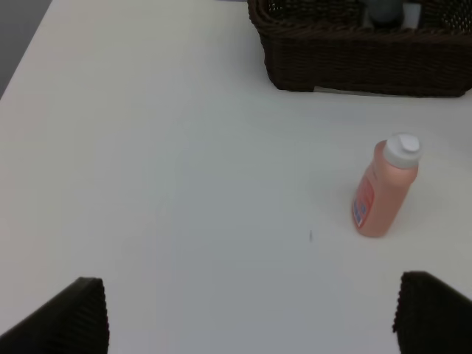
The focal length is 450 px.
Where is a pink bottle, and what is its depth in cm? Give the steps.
Pixel: (391, 173)
Edges: (364, 174), (407, 193)
Apparent size = sqrt((407 - 364)**2 + (193 - 174)**2) = 47 px
Physical size ~ 3.8 cm
Depth = focal length * physical size / apparent size = 450 * 3.8 / 47 = 36.4 cm
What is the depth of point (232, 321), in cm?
36.3
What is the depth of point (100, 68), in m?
0.552
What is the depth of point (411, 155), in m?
0.326
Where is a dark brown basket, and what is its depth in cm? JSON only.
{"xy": [317, 44], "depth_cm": 46.0}
